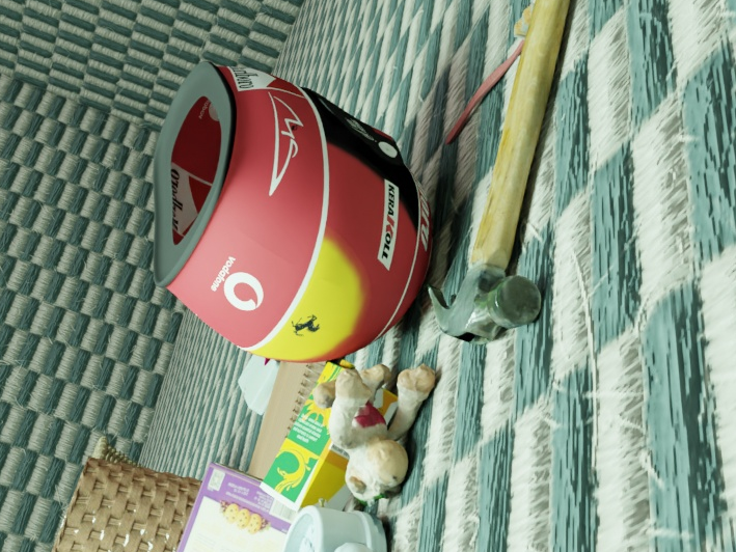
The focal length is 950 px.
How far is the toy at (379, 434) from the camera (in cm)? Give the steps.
Edges: (374, 365), (374, 501)
True size across the view ≈ 9.9 cm
Size in the image = 501 - 365 = 136 px
Distance from the camera = focal length × true size / size in the image = 950 × 9.9 / 136 = 69.2 cm
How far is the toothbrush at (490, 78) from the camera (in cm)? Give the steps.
Edges: (531, 7), (445, 144)
True size across the view ≈ 13.9 cm
Size in the image = √((531 - 445)² + (144 - 7)²) = 162 px
Distance from the camera = focal length × true size / size in the image = 950 × 13.9 / 162 = 81.5 cm
